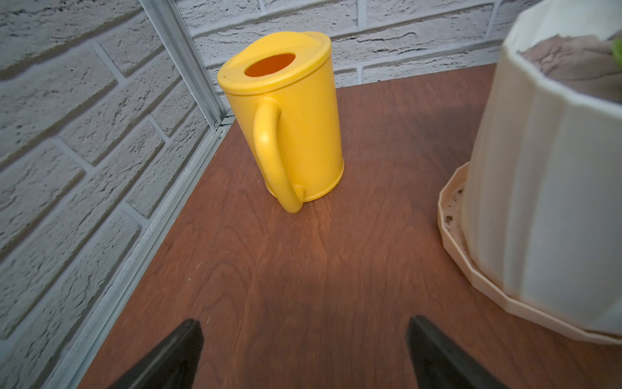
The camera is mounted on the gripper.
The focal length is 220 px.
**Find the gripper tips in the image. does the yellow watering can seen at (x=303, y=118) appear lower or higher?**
In the image, the yellow watering can seen at (x=303, y=118) appears higher than the gripper tips.

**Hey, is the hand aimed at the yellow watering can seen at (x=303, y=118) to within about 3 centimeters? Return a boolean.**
False

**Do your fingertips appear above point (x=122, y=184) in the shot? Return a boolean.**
False.

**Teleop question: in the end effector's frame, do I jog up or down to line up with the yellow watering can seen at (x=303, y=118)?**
In the tool frame, pointing straight at the yellow watering can seen at (x=303, y=118) requires the gripper to move up.

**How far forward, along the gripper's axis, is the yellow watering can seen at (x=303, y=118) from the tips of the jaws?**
The yellow watering can seen at (x=303, y=118) is 11.8 centimeters ahead.

